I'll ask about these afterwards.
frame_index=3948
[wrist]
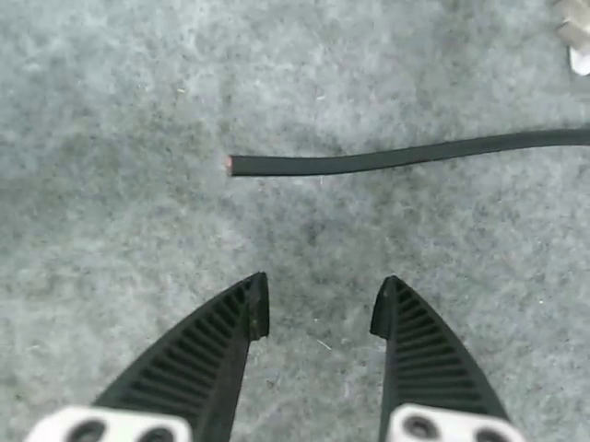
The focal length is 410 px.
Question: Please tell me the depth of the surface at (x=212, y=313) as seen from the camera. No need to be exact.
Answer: Roughly 4 inches.

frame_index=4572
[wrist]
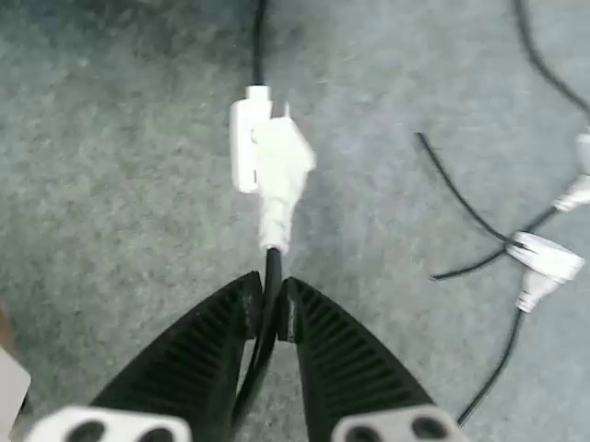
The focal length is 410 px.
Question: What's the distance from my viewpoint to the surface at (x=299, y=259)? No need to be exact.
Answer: Roughly 10 inches.

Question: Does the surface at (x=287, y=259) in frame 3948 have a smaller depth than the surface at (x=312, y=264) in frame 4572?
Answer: Yes.

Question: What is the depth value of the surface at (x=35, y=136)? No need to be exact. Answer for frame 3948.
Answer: Roughly 5 inches.

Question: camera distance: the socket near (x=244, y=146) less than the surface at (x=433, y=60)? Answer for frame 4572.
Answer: Yes.

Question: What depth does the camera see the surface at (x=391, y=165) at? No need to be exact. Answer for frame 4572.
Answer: Roughly 11 inches.

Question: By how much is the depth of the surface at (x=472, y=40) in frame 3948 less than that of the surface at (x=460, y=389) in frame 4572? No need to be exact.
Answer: 8 inches.

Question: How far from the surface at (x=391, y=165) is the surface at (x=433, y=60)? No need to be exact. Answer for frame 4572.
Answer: Roughly 3 inches.

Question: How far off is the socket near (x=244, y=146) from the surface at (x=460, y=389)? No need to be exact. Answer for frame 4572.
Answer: Roughly 11 inches.

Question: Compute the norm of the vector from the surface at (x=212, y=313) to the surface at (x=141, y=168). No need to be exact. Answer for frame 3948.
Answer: Roughly 2 inches.

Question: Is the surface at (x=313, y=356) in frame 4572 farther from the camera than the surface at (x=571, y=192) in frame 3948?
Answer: No.

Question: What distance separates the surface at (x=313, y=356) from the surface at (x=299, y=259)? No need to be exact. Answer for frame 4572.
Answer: Roughly 7 inches.

